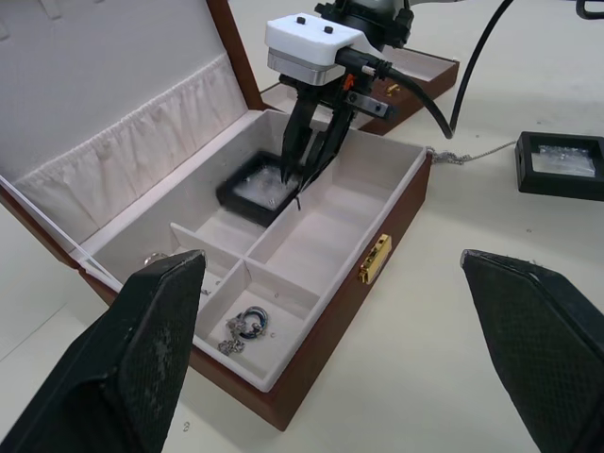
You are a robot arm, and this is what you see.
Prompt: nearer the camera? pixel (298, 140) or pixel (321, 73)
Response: Pixel (321, 73).

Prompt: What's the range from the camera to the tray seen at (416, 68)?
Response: ~48.1 cm.

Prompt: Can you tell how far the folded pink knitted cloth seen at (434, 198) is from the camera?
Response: Folded pink knitted cloth not visible.

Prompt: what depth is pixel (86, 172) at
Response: ~26.2 cm.

